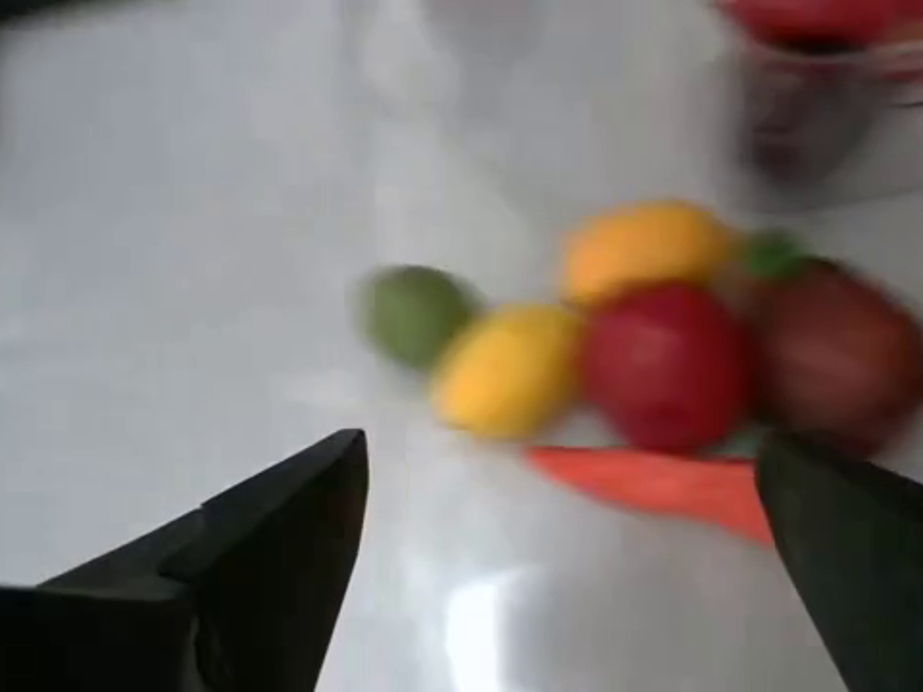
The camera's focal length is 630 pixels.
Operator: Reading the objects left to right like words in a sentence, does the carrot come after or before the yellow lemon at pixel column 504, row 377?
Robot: after
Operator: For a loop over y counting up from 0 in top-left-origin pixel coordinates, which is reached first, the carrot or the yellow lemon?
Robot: the yellow lemon
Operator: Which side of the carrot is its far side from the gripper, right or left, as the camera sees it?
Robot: right
